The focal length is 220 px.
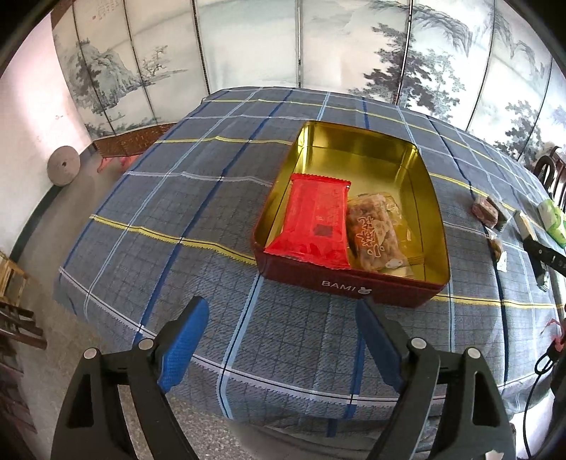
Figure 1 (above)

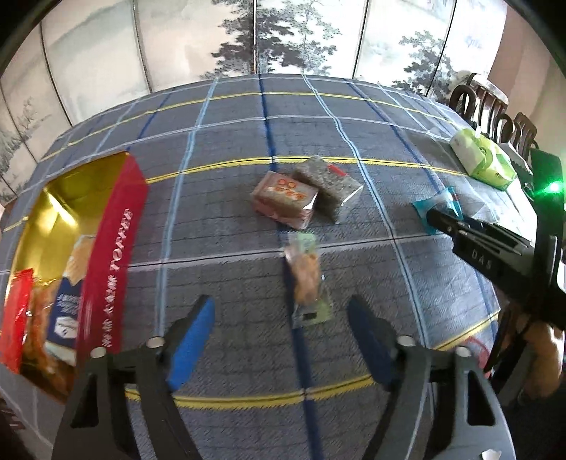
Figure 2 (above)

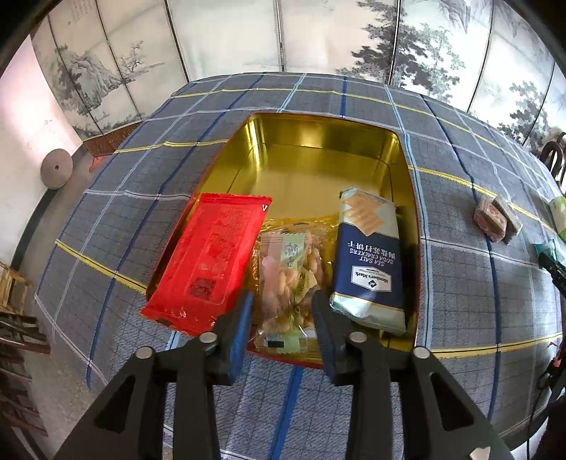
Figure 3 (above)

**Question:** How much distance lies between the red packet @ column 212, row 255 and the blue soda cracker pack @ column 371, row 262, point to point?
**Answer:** 4.2 in

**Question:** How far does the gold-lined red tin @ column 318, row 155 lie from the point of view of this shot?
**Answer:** 9.9 in

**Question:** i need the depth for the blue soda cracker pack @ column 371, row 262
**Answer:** 5.5 in

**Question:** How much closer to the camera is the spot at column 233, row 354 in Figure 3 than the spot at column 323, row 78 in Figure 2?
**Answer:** 13.4 in

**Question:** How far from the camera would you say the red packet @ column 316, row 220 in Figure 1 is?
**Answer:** 6.7 in

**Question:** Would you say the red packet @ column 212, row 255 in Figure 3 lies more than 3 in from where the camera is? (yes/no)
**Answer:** yes

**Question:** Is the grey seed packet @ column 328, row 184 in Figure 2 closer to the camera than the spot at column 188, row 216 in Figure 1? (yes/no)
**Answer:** yes

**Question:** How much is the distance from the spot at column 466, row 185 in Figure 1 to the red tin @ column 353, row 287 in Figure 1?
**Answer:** 13.0 in

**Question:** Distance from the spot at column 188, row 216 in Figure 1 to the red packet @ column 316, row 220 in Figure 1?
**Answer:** 6.5 in

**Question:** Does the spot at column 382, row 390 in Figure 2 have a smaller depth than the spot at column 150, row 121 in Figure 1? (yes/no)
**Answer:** yes

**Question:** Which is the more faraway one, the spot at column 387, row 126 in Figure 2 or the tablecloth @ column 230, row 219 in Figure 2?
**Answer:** the spot at column 387, row 126 in Figure 2

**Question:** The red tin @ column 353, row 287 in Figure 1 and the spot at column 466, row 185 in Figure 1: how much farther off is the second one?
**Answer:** 4.4 in

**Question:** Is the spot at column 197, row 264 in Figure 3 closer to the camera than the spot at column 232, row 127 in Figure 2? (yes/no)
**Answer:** yes

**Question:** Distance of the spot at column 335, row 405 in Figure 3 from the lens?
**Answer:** 4.8 in

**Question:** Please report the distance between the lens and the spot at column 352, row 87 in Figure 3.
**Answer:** 15.0 in

